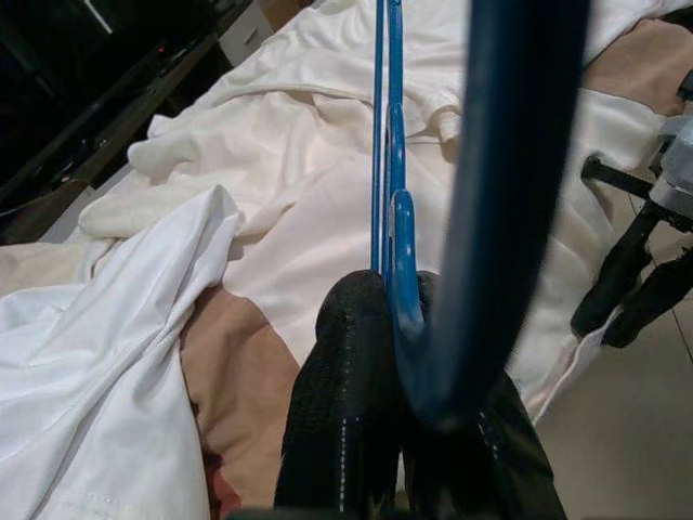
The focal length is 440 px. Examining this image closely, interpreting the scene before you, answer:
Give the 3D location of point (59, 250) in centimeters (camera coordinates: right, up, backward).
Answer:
(-30.5, 0.9, -46.2)

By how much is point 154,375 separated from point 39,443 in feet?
0.18

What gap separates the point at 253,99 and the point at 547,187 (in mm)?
525

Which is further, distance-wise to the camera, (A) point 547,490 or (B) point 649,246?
(B) point 649,246

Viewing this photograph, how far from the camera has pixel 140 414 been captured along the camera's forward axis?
0.694 feet

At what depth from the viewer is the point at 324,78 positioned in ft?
1.47

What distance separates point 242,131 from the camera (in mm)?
472

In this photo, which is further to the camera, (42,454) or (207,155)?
(207,155)

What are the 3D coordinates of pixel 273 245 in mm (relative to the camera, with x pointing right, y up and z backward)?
(-48, 9, -280)

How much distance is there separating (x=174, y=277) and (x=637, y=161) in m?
0.30

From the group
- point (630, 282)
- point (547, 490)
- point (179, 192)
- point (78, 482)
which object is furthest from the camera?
point (179, 192)

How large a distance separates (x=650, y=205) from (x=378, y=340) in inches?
9.14

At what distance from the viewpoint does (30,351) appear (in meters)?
0.25

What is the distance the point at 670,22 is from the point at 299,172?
29.8 cm

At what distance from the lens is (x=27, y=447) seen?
0.637 feet

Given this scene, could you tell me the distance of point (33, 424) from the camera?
208 mm

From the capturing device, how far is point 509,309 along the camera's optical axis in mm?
55

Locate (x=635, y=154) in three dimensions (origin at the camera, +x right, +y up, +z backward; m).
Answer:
(0.186, 0.068, -0.286)

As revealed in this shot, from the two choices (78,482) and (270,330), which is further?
(270,330)

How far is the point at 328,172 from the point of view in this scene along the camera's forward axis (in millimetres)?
293

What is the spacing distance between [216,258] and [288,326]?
0.234 ft

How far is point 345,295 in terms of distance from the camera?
74 millimetres

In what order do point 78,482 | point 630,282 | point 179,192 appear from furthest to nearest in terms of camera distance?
point 179,192, point 630,282, point 78,482
